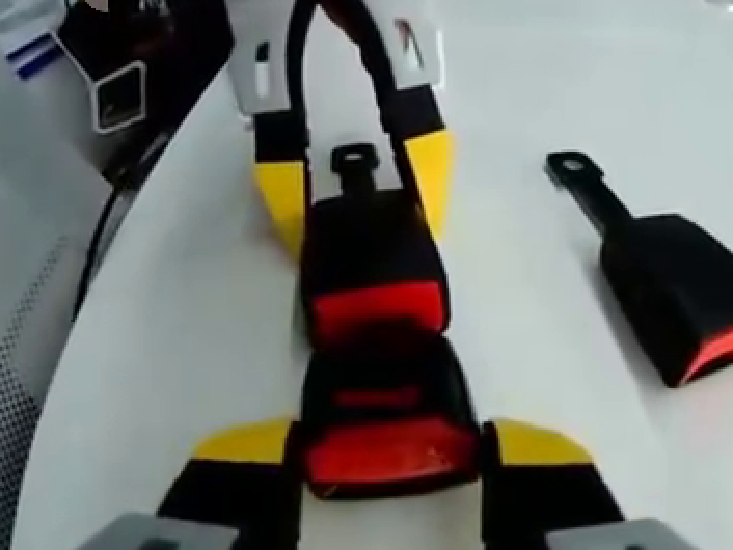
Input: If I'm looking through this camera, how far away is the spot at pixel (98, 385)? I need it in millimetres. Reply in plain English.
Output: From the lens, the spot at pixel (98, 385) is about 161 millimeters away.
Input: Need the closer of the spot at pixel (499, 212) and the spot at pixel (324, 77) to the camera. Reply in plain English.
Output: Between the spot at pixel (499, 212) and the spot at pixel (324, 77), the one more in the foreground is the spot at pixel (499, 212).
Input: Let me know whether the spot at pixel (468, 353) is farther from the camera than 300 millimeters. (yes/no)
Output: No.
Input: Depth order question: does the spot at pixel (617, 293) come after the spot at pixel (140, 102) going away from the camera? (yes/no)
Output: No.
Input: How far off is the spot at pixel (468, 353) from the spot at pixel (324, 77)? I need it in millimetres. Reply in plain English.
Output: Taking depth into account, the spot at pixel (324, 77) and the spot at pixel (468, 353) are 320 millimeters apart.
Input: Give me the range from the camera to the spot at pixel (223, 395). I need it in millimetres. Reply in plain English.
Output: The distance from the camera to the spot at pixel (223, 395) is 155 millimeters.
